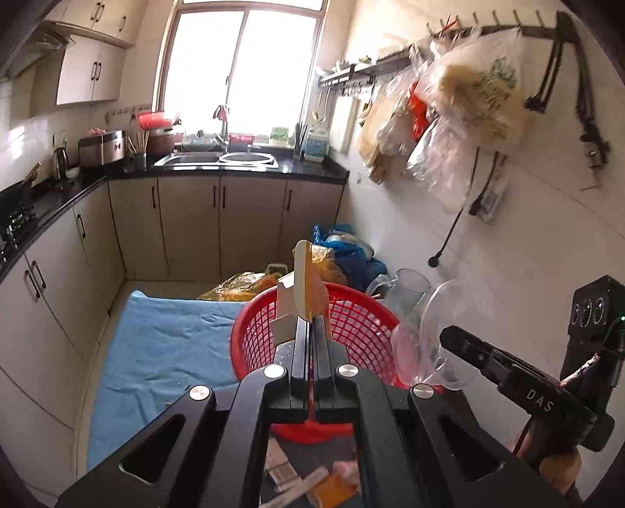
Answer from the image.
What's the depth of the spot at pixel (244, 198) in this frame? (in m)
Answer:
That's 1.249 meters.
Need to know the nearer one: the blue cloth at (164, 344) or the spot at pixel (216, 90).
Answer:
The blue cloth at (164, 344) sits closer.
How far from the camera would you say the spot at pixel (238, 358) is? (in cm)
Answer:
Approximately 20.5 centimeters.
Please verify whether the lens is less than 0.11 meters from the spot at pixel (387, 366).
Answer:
no
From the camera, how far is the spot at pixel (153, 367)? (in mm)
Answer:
About 322 millimeters.
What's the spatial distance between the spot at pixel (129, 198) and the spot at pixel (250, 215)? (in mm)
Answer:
I'd say 754 millimeters.
